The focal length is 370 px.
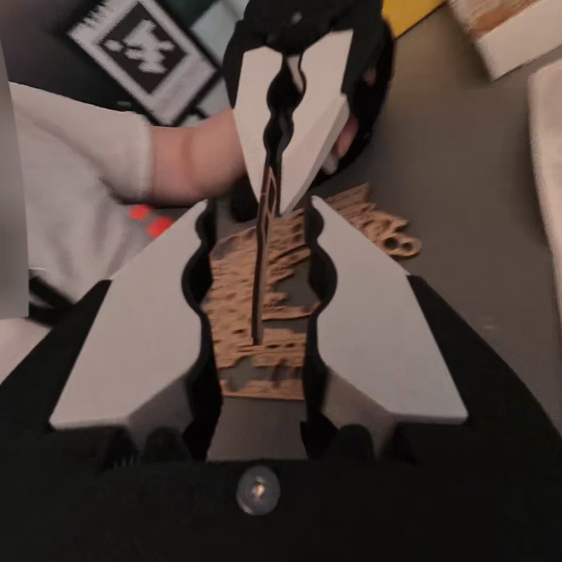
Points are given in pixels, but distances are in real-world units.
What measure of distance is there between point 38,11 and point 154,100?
791 mm

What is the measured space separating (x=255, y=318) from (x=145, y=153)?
1.102ft

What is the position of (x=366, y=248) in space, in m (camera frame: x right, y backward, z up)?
(0.024, -0.105, 0.011)

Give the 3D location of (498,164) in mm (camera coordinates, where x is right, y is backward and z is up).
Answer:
(124, -210, 70)

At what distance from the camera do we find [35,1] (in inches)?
42.82

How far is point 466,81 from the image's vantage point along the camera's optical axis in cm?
27.0

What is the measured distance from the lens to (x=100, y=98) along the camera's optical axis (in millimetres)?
1128

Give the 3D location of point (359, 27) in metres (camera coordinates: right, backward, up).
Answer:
(0.040, -0.176, 0.132)

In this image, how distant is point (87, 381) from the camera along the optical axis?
70 millimetres

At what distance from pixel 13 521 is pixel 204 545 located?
0.028 m

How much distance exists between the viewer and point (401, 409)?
0.068m

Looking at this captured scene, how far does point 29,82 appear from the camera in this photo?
1.118m

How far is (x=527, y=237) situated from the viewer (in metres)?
0.178

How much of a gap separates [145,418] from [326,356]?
35mm

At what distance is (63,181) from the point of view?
1.136 feet

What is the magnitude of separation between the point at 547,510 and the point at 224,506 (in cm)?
4.5

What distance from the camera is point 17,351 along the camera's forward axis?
28.5cm
